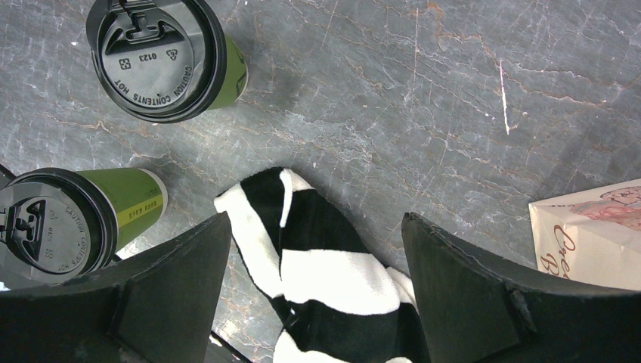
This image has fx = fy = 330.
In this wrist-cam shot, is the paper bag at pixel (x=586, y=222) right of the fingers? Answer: yes
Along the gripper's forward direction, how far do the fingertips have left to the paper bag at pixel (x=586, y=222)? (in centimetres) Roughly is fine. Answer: 5 centimetres
